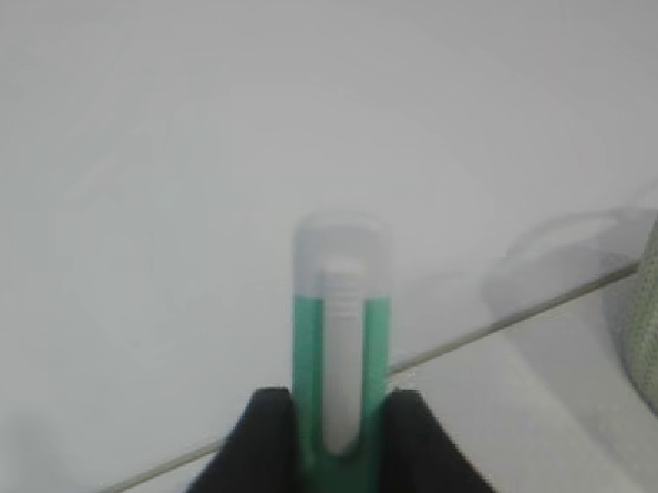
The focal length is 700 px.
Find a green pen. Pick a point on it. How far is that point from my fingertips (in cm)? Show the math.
Where the fingertips would meet: at (336, 442), depth ~ 12.0 cm
Green pen: at (321, 307), depth ~ 10.8 cm
Forward = object depth - fingertip depth = 10.8 - 12.0 = -1.2 cm
Right of the fingertips ~ -0.3 cm
Down from the fingertips ~ -2.4 cm
Distance = sqrt(forward**2 + right**2 + down**2) = sqrt((-1.2)**2 + (-0.3)**2 + (-2.4)**2) = 2.7 cm
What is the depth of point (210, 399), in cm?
30.4
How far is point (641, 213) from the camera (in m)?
0.418
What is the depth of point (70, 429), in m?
0.289
